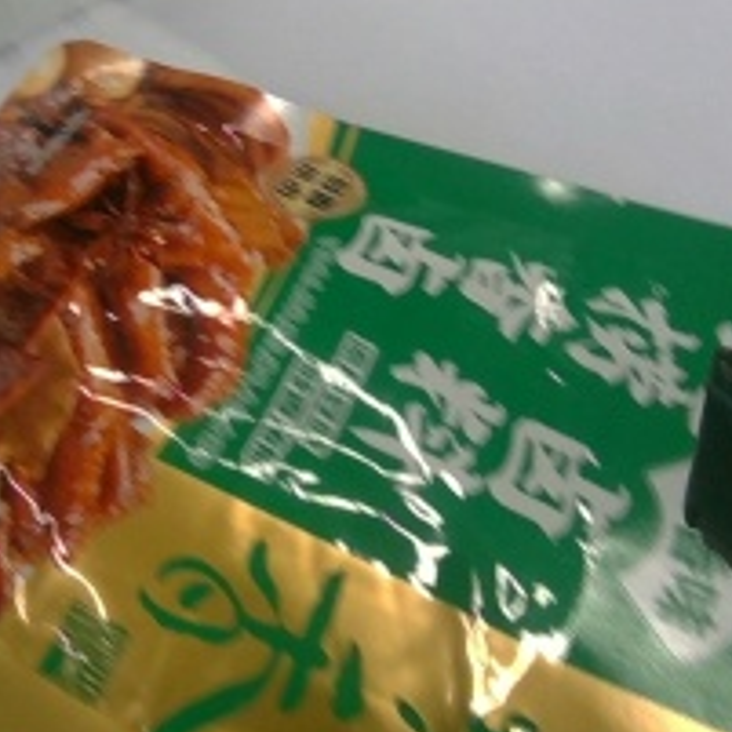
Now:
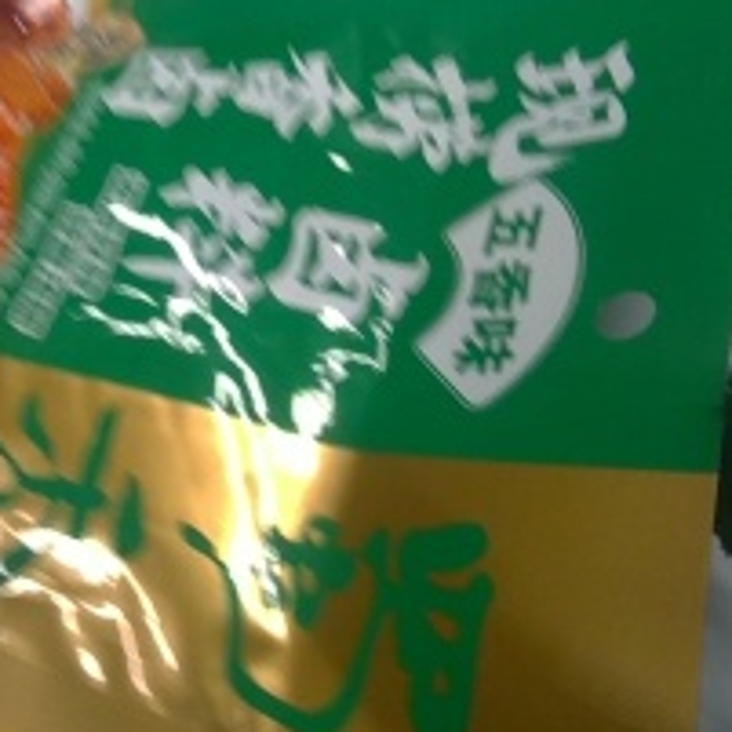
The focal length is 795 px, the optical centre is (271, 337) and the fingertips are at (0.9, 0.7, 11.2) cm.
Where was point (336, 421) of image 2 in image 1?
[544, 631]
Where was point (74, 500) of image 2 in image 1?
[296, 654]
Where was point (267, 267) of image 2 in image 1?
[488, 466]
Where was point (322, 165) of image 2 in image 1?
[540, 376]
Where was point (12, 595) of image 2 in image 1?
out of view
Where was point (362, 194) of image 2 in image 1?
[574, 415]
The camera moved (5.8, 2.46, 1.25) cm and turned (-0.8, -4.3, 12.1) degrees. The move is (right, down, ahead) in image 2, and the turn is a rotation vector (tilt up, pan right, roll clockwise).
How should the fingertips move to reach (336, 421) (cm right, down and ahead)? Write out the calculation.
In image 1: (544, 631)
Lens distortion: small
Corrected for the turn = (544, 631) rotated by (0.8, 4.3, -12.1) degrees = (668, 556)
Disparity in x = 668 - 336 = 332 px
Pixels from centre = 668 - 271 = 397 px
Depth = (focal length * move right - pixels from centre * move ahead) / disparity = (795 * 5.8 - 397 * 1.25) / 332 = (4611 - 496.25) / 332 = 4114.75 / 332 = 12.4 cm
Right of the camera = (x - centre x) * depth / focal length = (336 - 271) * 12.4 / 795 = 1.0 cm
Down from the camera = (y - centre y) * depth / focal length = (421 - 337) * 12.4 / 795 = 1.3 cm
Offset = (right, down, depth) - fingertips = (1.0, 1.3, 12.4) - (0.9, 0.7, 11.2) = (0.1, 0.6, 1.2) cm
If I closed now, would that point be between the fingertips? maybe
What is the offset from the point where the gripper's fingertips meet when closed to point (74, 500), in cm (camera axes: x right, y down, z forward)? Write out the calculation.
In image 1: (296, 654)
Lens distortion: small
Corrected for the turn = (296, 654) rotated by (0.8, 4.3, -12.1) degrees = (420, 625)
Disparity in x = 420 - 74 = 346 px
Pixels from centre = 420 - 271 = 149 px
Depth = (focal length * move right - pixels from centre * move ahead) / disparity = (795 * 5.8 - 149 * 1.25) / 346 = (4611 - 186.25) / 346 = 4424.75 / 346 = 12.8 cm
Right of the camera = (x - centre x) * depth / focal length = (74 - 271) * 12.8 / 795 = -3.2 cm
Down from the camera = (y - centre y) * depth / focal length = (500 - 337) * 12.8 / 795 = 2.6 cm
Offset = (right, down, depth) - fingertips = (-3.2, 2.6, 12.8) - (0.9, 0.7, 11.2) = (-4.1, 1.9, 1.6) cm
If I closed now, would that point be between the fingertips? no
